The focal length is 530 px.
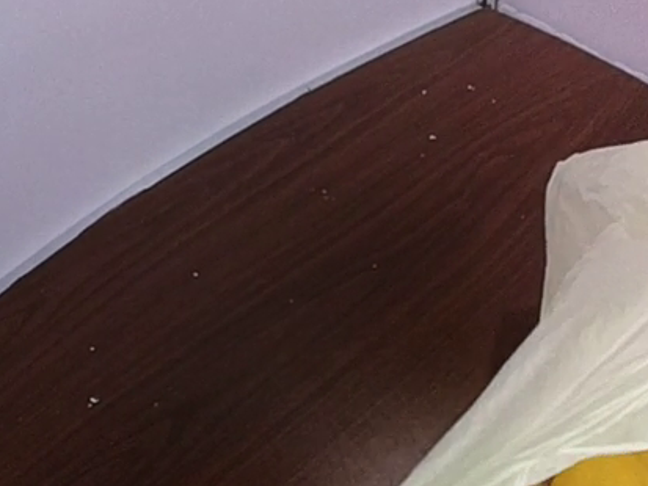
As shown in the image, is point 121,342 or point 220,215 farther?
point 220,215

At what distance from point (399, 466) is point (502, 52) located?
1.830ft

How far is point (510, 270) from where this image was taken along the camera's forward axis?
1.402 ft

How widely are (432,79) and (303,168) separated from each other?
21.8cm

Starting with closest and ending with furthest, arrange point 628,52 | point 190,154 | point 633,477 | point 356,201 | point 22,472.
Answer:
point 633,477
point 22,472
point 356,201
point 190,154
point 628,52

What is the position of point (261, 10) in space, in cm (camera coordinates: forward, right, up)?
(53.5, -6.9, 25.3)

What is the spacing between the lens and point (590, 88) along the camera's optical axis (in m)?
0.596

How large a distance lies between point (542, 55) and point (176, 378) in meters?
0.606

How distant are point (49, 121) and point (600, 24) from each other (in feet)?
2.403

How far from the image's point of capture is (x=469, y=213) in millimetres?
472

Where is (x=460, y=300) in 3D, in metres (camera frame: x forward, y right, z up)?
(0.412, 0.109, -0.045)

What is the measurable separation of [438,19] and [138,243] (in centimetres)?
53.5

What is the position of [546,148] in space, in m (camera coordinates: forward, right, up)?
(0.526, 0.236, 0.105)

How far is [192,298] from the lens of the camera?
1.426 ft

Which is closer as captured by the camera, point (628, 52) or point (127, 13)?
point (127, 13)

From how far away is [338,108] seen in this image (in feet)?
1.933

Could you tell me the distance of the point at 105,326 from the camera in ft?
1.387

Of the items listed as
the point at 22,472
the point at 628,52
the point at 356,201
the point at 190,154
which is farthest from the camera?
the point at 628,52

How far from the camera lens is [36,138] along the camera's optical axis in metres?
0.437

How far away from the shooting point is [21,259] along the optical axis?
0.483 meters

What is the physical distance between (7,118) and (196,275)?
22.7 cm

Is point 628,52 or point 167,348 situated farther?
point 628,52

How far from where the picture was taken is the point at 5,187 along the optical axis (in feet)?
1.436
